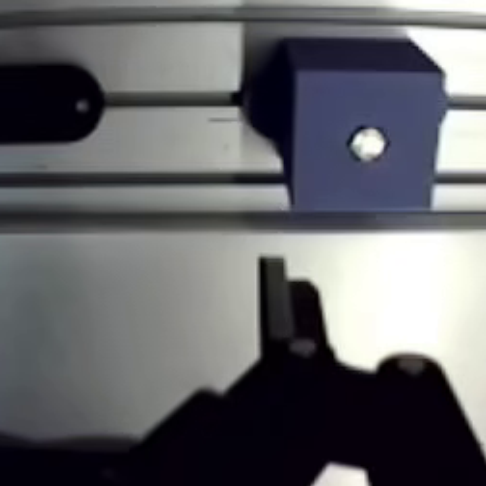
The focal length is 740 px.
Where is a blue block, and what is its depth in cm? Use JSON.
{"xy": [340, 87], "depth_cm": 35.1}
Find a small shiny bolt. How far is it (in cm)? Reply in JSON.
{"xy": [367, 145], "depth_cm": 36.1}
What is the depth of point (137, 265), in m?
0.457
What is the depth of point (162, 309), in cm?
47.2
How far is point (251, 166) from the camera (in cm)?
44.3
